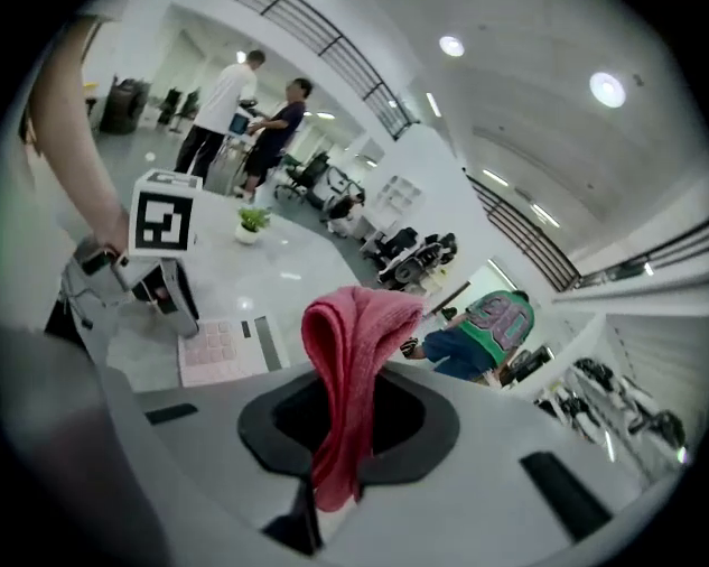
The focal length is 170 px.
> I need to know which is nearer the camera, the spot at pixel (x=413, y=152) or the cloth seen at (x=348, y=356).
cloth seen at (x=348, y=356)
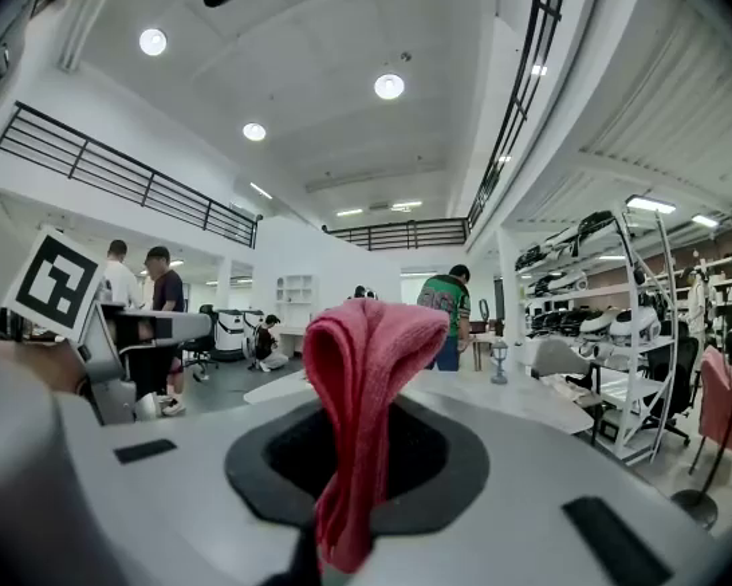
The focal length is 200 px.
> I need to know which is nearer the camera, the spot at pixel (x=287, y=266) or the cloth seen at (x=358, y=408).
cloth seen at (x=358, y=408)
